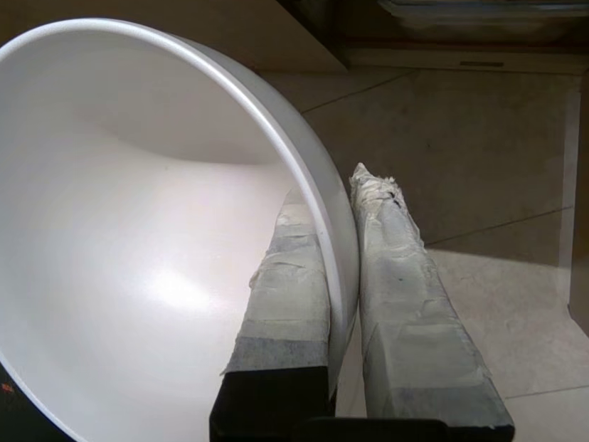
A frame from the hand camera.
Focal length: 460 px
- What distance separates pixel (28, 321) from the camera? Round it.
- 15 centimetres
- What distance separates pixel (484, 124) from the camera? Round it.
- 80 centimetres
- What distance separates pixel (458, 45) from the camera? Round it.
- 70 centimetres
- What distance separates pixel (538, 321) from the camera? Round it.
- 84 centimetres
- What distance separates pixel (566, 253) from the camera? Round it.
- 80 centimetres
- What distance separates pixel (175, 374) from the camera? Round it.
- 17 centimetres
